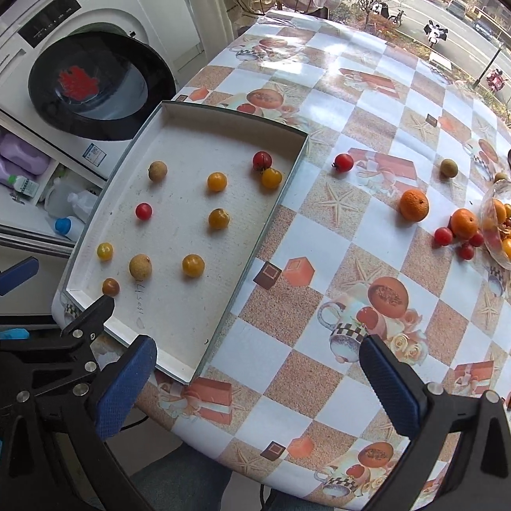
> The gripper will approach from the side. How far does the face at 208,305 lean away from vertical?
88 deg.
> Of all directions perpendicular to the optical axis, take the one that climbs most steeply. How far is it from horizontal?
11 deg.
